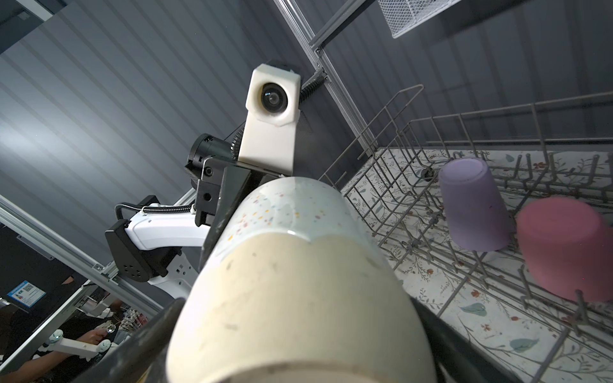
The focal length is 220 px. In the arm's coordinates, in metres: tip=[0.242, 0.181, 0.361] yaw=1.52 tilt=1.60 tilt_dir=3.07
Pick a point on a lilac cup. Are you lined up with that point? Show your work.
Lilac cup: at (480, 221)
Spot straight below the gripper: (292, 309)
Error right in the picture ≈ 0.170 m
Error up in the picture ≈ 0.204 m
Picture right, in the arm's axes = (cos(yaw), sin(yaw)) = (cos(1.52), sin(1.52)) = (0.051, 0.999)
Picture up, in the arm's axes = (-sin(yaw), cos(yaw)) = (-0.999, 0.051)
Move = error right × picture right + error up × picture up = 0.170 × (0.051, 0.999) + 0.204 × (-0.999, 0.051) = (-0.195, 0.180) m
Target = tip + move = (0.242, 0.181) + (-0.195, 0.180) = (0.047, 0.361) m
Length of the move = √((-0.195)² + 0.180²) = 0.265 m
Lined up (within 0.02 m)? 0.265 ≥ 0.02, so no
